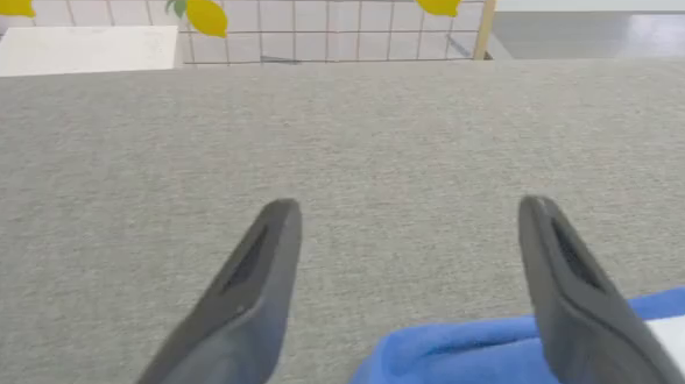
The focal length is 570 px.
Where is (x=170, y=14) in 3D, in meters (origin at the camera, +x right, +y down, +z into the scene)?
(-0.240, -0.250, 0.807)

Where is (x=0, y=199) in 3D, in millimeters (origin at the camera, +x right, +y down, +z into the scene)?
(-142, 3, 245)

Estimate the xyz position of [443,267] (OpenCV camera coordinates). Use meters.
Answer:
(0.040, 0.029, 0.224)

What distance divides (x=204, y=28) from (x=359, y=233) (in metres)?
0.676

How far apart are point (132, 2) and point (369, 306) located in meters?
0.717

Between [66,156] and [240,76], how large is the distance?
0.115 metres

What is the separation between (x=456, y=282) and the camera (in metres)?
0.218

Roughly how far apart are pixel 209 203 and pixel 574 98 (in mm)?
227

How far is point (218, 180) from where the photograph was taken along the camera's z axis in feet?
0.845

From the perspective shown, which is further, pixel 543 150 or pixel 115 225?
pixel 543 150

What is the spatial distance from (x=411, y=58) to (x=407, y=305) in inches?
29.71

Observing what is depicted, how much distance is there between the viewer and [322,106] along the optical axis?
1.033ft

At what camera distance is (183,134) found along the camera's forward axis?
0.287m

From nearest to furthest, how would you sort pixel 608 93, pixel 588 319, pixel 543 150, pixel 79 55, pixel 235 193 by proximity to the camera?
pixel 588 319 < pixel 235 193 < pixel 543 150 < pixel 608 93 < pixel 79 55

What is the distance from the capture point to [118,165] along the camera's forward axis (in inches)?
10.40

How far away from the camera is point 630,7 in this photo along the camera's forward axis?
114.3 cm

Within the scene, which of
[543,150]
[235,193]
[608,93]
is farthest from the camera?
[608,93]

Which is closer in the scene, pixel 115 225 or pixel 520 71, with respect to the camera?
pixel 115 225

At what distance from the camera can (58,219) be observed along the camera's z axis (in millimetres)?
237

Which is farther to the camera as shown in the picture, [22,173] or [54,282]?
[22,173]

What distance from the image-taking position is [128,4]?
78.7 centimetres

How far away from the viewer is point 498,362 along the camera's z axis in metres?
0.176

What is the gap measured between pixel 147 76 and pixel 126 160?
96 millimetres
